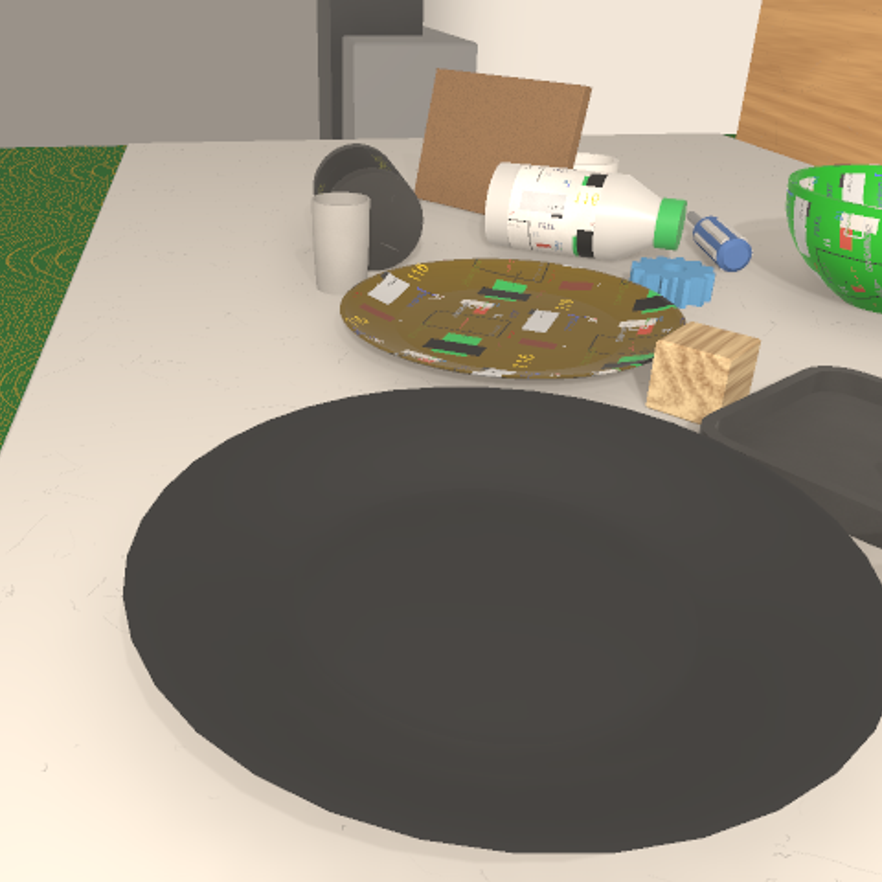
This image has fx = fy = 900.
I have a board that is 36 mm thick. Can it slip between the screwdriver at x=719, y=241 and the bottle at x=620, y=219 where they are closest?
No.
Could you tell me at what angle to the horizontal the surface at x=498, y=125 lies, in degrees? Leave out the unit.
77
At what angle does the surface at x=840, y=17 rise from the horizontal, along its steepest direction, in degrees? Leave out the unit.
90
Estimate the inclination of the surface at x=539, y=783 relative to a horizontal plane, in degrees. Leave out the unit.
26
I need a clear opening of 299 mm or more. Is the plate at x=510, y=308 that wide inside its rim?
No.
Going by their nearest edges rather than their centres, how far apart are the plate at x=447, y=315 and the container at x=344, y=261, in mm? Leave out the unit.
9
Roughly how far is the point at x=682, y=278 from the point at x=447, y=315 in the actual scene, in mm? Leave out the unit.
131
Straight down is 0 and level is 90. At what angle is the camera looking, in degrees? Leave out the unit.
62
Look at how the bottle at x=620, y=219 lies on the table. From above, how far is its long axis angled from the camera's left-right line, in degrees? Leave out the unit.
22
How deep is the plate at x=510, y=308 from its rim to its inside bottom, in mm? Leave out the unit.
9
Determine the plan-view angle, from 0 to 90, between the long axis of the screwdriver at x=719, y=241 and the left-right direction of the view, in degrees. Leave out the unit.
88
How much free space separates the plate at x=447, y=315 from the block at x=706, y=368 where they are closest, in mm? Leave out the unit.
8
